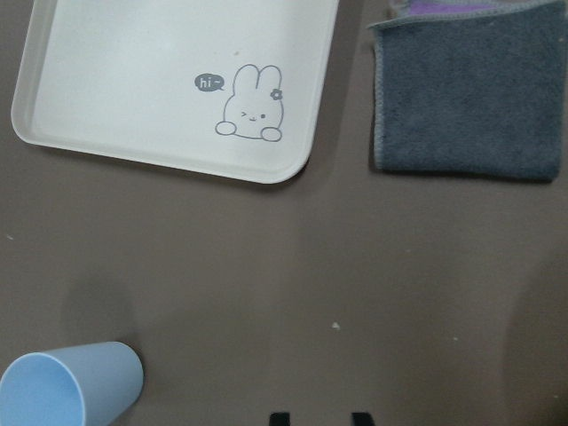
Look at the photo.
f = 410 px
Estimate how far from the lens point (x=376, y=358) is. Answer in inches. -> 11.9
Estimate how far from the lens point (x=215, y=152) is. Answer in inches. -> 13.8
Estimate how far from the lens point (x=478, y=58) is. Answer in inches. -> 11.4
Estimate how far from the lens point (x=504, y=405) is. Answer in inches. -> 10.8
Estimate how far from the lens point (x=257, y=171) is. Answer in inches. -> 13.2
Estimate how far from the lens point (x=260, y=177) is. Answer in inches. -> 13.0
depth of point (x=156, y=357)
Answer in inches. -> 13.8
